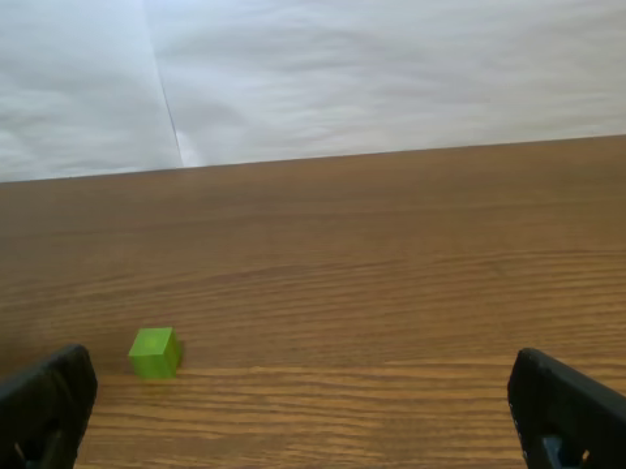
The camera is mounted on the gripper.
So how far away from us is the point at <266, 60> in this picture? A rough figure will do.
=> 57 cm
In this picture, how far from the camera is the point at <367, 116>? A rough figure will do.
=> 61 cm
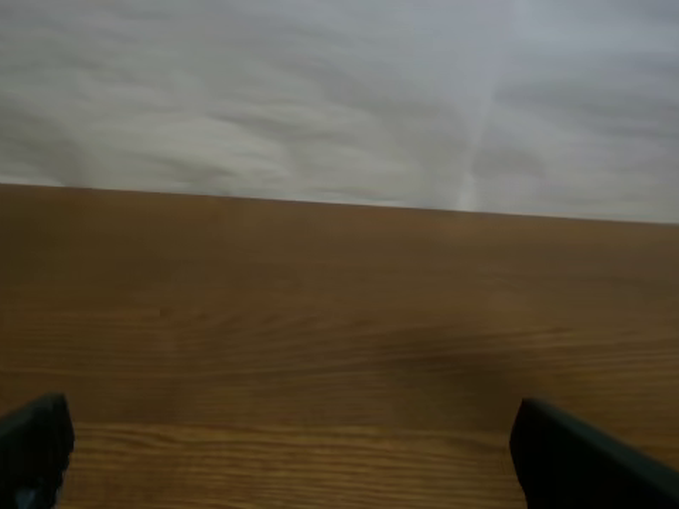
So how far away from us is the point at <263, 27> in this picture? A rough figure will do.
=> 54 cm
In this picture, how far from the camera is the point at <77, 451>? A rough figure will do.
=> 27 cm
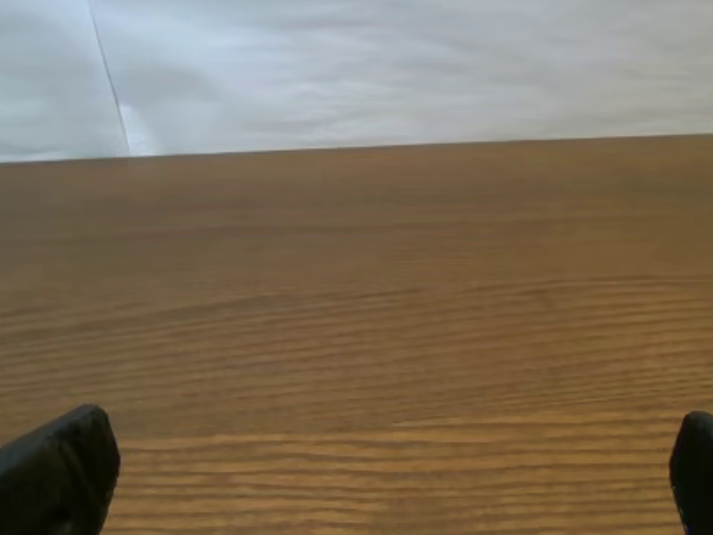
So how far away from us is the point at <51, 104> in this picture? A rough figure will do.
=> 61 cm
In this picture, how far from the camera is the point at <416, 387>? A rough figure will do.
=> 33 cm
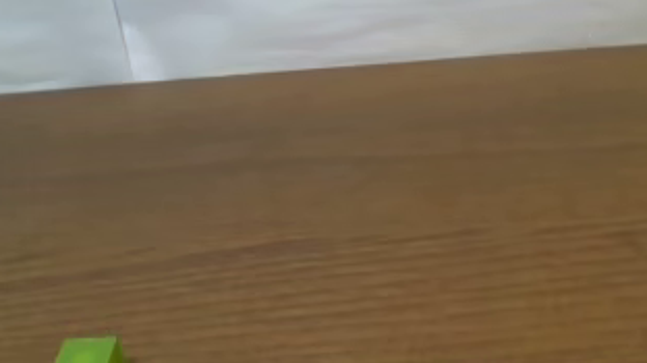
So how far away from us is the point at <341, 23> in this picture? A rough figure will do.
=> 62 cm
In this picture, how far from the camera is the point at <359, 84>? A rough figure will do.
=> 60 cm
